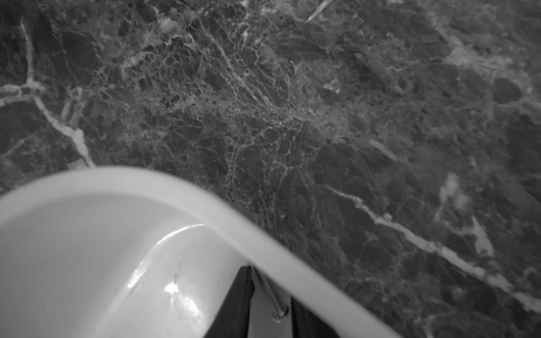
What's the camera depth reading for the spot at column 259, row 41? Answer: About 12.0 cm.
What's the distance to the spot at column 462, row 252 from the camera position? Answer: 10.2 cm, roughly.
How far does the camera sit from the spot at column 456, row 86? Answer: That's 11.4 cm.
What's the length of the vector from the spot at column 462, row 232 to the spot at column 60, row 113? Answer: About 24.3 cm.
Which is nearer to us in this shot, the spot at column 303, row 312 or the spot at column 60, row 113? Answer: Closer: the spot at column 303, row 312
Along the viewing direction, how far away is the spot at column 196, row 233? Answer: It's 10.0 cm away.
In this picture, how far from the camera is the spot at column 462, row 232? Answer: The depth is 10.3 cm.
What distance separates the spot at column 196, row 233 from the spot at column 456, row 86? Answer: That's roughly 17.0 cm.
